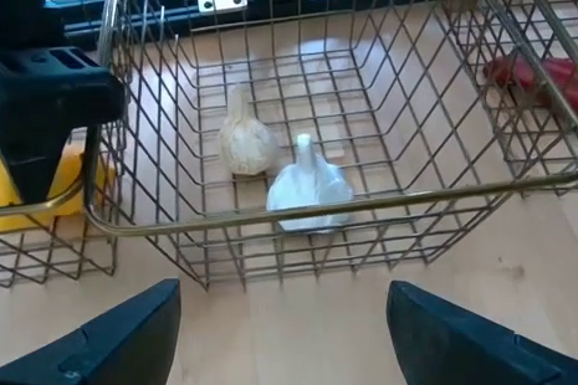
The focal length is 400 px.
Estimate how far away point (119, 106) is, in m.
0.173
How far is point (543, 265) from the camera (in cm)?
26.7
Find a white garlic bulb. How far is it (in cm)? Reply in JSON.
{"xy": [249, 143], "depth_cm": 30.3}
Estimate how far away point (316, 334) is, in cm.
25.7
